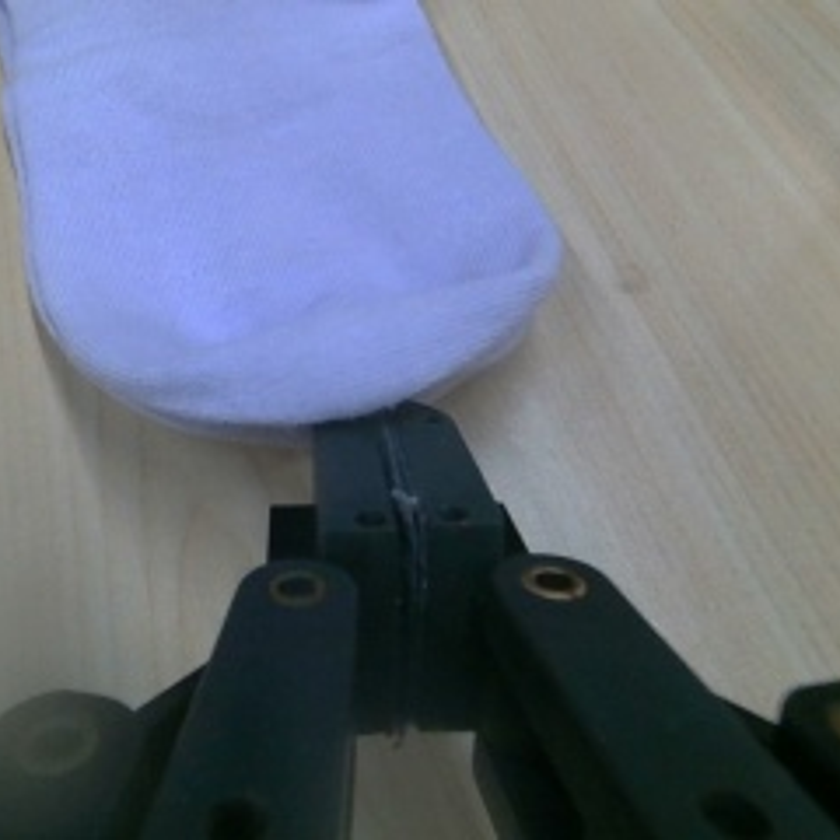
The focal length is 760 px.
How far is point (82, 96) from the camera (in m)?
0.15
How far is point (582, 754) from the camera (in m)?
0.05
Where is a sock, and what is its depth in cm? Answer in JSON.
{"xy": [292, 236], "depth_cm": 11.6}
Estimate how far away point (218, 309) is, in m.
0.11
